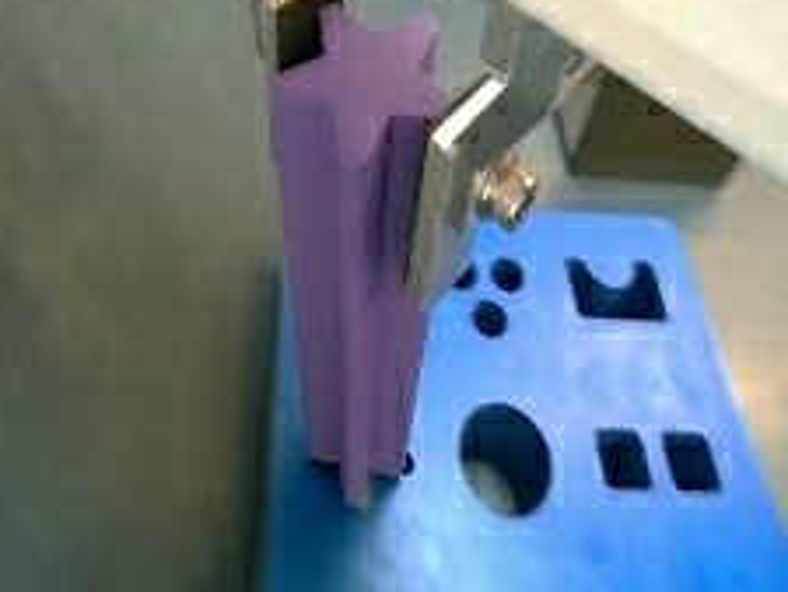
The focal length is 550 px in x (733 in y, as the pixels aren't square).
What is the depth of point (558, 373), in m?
0.273
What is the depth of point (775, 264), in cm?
37.7
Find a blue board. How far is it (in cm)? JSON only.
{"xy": [590, 565], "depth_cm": 23.2}
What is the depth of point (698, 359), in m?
0.280
